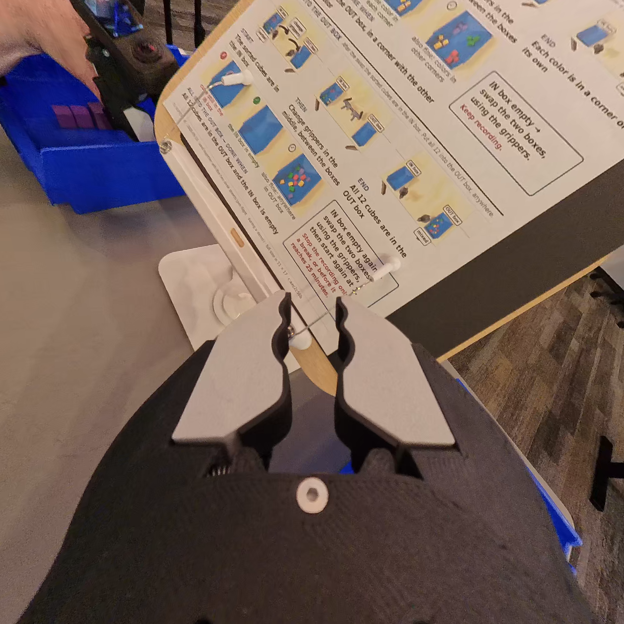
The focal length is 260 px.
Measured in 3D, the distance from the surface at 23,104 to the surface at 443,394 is 0.620 meters.
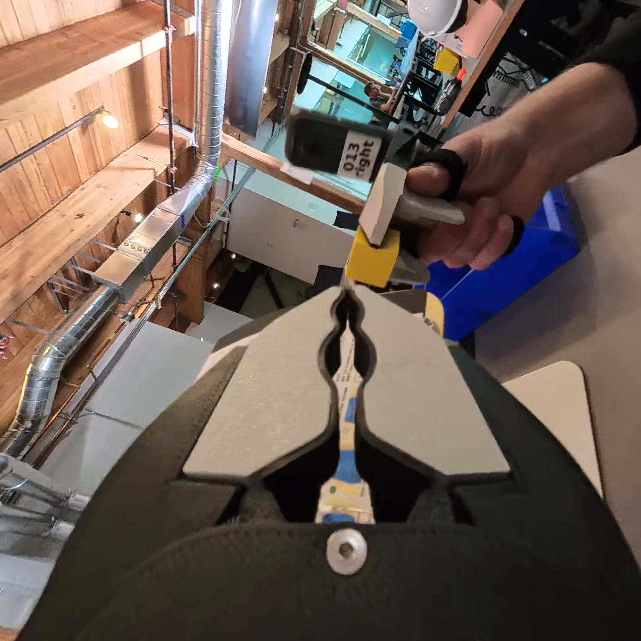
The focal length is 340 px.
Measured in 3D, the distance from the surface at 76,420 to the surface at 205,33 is 4.270 meters.
